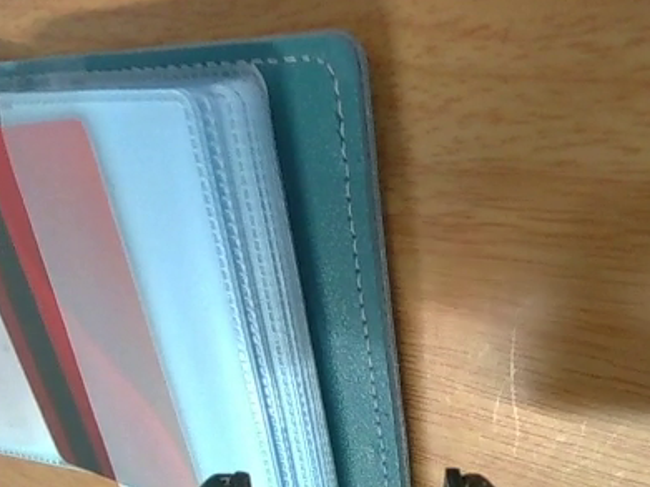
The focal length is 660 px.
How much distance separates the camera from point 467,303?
0.10m

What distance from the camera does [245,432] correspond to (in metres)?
0.12

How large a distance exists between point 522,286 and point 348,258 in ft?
0.09

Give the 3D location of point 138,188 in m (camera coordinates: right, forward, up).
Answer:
(-0.030, 0.107, 0.009)

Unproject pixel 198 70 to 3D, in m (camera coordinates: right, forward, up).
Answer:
(-0.019, 0.101, 0.026)

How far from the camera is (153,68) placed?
108 mm

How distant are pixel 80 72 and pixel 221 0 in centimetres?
3.2

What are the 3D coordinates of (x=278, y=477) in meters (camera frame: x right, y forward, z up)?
(-0.009, 0.118, -0.043)

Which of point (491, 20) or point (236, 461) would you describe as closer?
point (491, 20)

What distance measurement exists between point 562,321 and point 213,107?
0.194ft

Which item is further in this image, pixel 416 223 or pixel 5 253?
pixel 5 253

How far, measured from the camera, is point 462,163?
0.307ft

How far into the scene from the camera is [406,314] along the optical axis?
0.11 m

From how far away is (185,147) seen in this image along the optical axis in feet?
0.32

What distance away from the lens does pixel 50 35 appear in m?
0.13

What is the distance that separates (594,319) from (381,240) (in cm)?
3.3

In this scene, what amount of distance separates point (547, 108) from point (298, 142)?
0.117ft

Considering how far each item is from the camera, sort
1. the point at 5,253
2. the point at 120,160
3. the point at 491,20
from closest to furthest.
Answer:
1. the point at 491,20
2. the point at 120,160
3. the point at 5,253

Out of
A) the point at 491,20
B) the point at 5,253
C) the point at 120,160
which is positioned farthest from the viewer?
the point at 5,253

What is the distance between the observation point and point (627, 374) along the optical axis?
0.09m

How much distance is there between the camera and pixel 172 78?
0.331ft

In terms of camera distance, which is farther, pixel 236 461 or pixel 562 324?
pixel 236 461

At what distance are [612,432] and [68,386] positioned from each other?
11.4 cm
